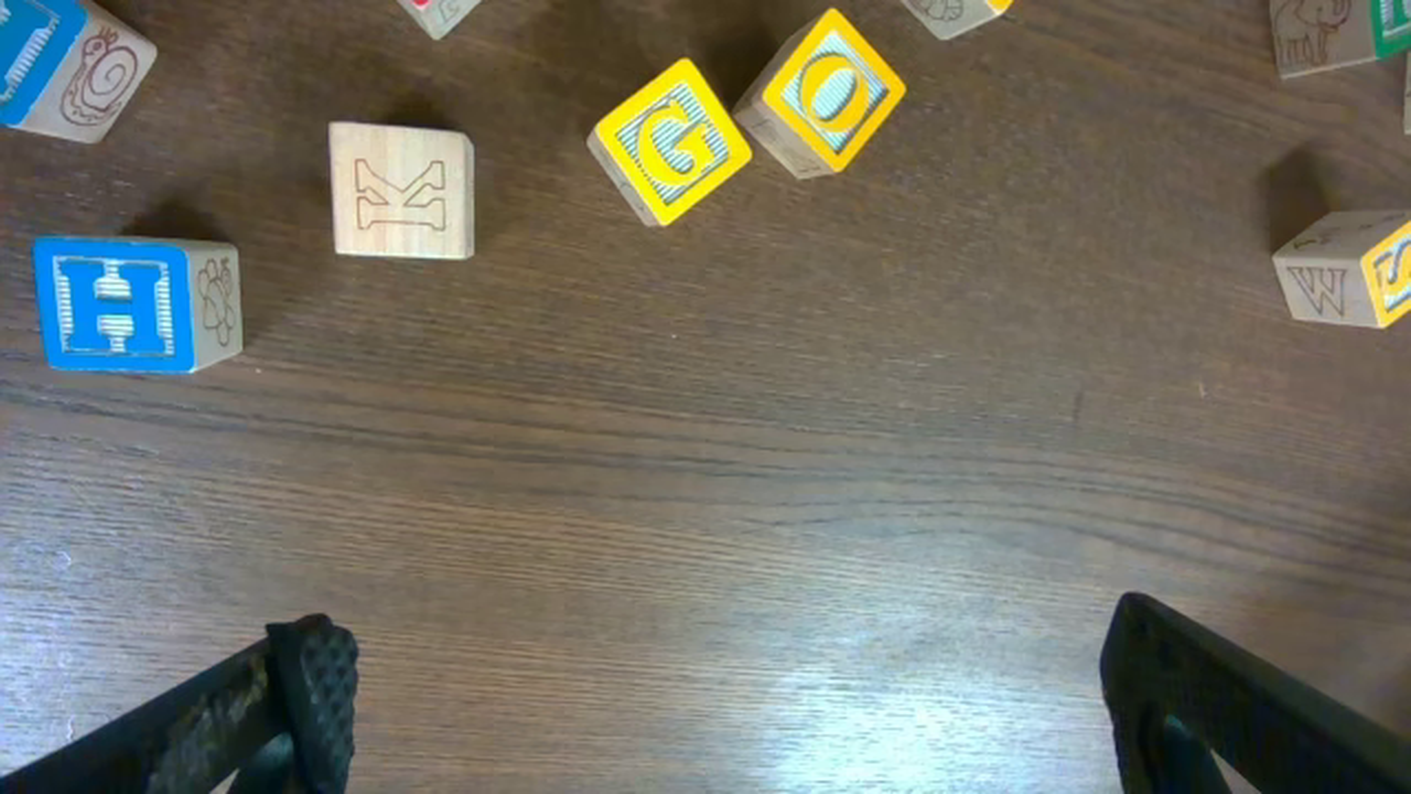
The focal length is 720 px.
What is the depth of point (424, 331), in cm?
20.7
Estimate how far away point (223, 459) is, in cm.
20.3
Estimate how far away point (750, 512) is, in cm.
24.3
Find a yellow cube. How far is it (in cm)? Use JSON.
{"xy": [669, 146], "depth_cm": 18.2}
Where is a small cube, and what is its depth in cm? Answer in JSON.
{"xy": [404, 168], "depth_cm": 16.9}
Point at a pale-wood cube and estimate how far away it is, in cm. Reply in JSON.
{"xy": [1339, 265], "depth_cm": 24.6}
